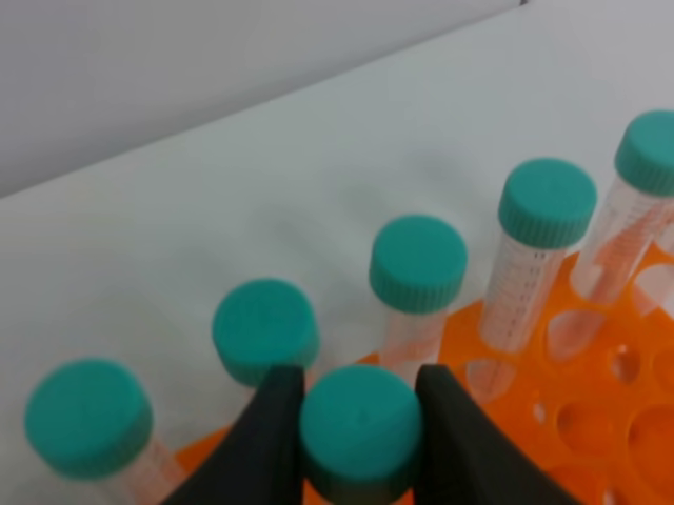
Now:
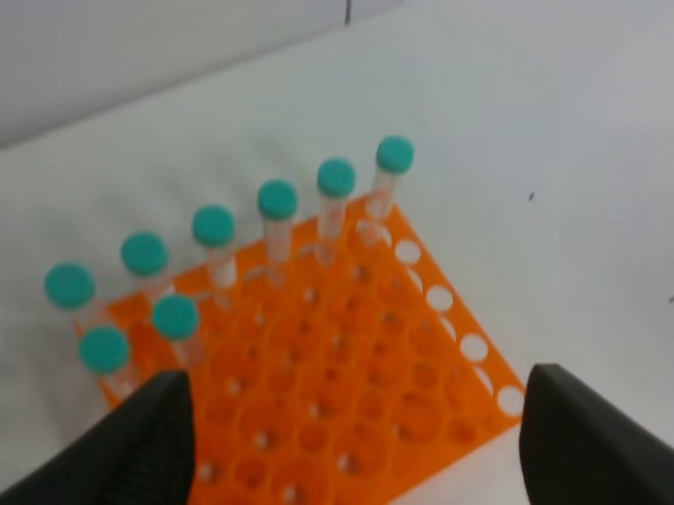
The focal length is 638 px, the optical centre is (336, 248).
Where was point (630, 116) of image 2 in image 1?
out of view
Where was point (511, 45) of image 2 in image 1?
out of view
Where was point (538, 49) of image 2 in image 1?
out of view
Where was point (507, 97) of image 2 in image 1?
out of view
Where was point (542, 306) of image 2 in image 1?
out of view
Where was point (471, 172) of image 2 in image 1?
out of view
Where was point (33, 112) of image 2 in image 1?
[69, 109]
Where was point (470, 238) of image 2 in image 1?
out of view
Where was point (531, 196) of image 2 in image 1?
out of view
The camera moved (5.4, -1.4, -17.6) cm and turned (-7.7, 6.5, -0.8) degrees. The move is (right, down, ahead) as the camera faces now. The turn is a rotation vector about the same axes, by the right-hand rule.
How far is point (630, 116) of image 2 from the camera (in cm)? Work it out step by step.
Match in image 1: out of view, so can't triangulate
Depth by eye ≈ 51.0 cm
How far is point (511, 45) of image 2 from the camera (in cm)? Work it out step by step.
Match in image 1: out of view, so can't triangulate
Depth by eye ≈ 55.0 cm
